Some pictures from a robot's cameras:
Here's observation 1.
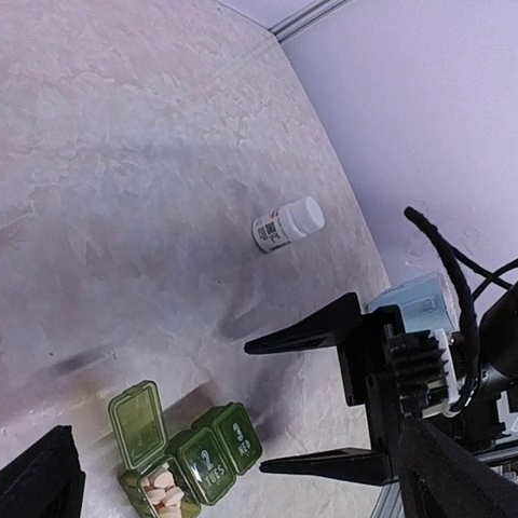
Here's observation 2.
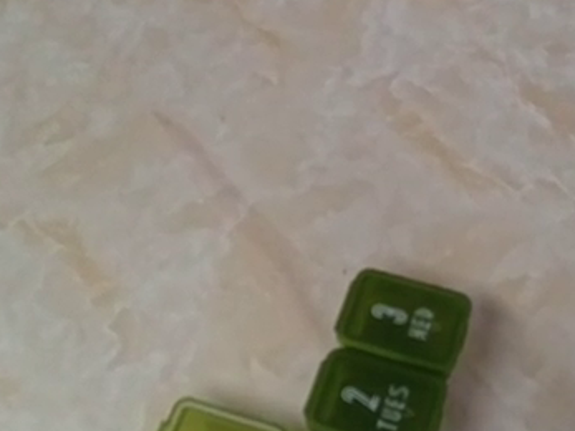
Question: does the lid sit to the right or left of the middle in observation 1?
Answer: Left.

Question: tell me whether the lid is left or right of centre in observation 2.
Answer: Right.

